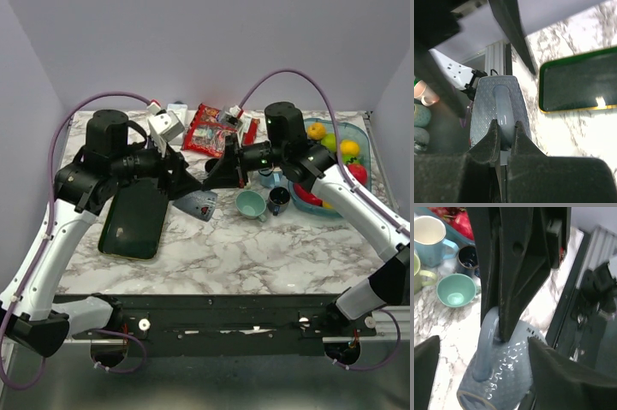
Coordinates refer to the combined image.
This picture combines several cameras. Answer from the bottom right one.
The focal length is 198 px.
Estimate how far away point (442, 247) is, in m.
0.47
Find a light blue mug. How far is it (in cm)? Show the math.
Position in the image: (429, 236)
Edge pixels: (427, 215), (427, 265)
Size in pixels = 265 − 215 = 50 px
Actual size ≈ 11.9 cm
Depth = focal length × actual size ÷ size in pixels = 198 × 11.9 ÷ 50 = 47.1 cm
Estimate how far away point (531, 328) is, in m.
0.20
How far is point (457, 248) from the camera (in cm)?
47.4
